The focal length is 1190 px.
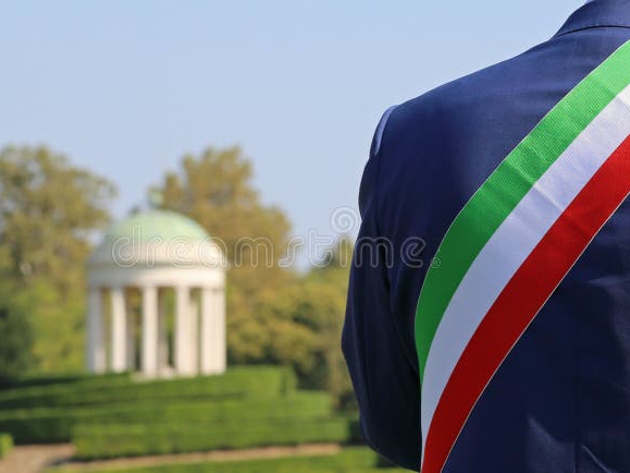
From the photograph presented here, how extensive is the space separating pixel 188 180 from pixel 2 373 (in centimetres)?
2221

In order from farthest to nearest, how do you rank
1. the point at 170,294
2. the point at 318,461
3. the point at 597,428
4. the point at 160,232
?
the point at 170,294, the point at 160,232, the point at 318,461, the point at 597,428

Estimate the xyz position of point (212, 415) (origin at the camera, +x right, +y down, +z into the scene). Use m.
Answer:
(-2.39, 4.17, 27.58)

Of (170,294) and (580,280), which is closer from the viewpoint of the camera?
(580,280)

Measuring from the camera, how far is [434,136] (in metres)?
1.73

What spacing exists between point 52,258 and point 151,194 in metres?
9.35

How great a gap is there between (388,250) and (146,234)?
35820 mm

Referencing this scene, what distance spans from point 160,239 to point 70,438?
10.4 meters

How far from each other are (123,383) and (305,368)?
15.0 metres

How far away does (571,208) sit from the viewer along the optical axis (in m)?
1.65

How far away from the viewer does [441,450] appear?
1.73m

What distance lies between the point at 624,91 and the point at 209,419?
2639cm

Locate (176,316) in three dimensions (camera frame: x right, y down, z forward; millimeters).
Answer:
(-4324, 2503, 36972)

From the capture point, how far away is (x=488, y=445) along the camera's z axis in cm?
166

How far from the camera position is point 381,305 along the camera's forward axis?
1831mm

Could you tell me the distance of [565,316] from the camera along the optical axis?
162 cm

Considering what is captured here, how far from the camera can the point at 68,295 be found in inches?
1959

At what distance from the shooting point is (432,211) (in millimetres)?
1711

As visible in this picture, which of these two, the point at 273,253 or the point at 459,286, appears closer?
the point at 459,286

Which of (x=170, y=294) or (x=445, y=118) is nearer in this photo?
(x=445, y=118)

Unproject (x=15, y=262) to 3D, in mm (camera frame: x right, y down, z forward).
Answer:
(-12738, 1089, 50080)

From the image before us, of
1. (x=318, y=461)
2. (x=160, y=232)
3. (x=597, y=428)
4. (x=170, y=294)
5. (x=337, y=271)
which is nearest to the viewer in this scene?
(x=597, y=428)

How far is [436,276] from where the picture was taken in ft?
5.63
